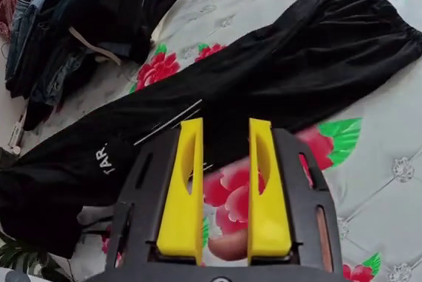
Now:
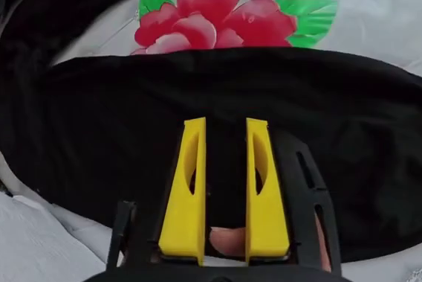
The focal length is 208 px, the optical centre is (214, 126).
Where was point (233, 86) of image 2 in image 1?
hidden
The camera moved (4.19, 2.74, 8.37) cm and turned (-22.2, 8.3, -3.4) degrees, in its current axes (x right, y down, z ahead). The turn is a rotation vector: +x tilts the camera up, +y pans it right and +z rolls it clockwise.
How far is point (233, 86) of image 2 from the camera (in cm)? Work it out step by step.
Same point in image 1: hidden, so can't triangulate
Estimated depth ≈ 18.8 cm
